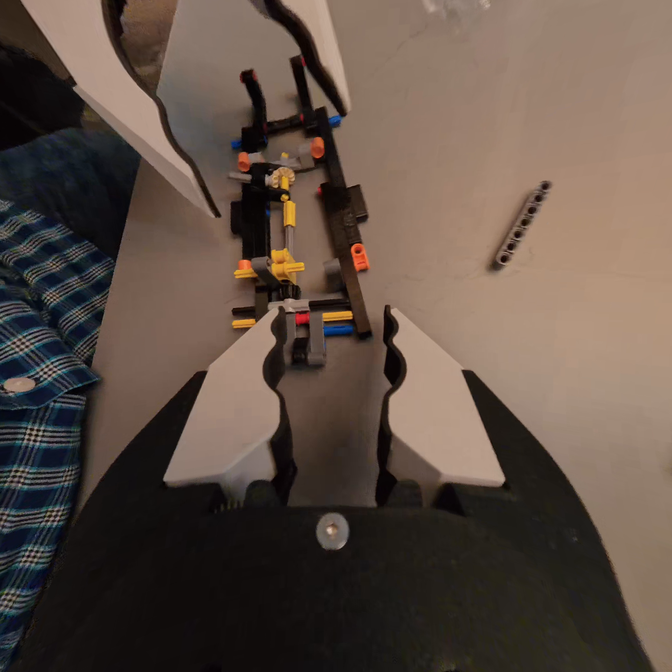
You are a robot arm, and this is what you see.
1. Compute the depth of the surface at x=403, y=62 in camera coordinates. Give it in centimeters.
Close to 19.3 centimeters.
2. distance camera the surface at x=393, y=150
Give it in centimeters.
About 18.3 centimeters.
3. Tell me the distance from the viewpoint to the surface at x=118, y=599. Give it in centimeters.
About 4.2 centimeters.
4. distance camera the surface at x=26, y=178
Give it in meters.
That's 0.242 meters.
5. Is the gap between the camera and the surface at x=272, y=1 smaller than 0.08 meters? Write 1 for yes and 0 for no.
0
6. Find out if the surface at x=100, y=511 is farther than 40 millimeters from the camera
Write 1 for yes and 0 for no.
1
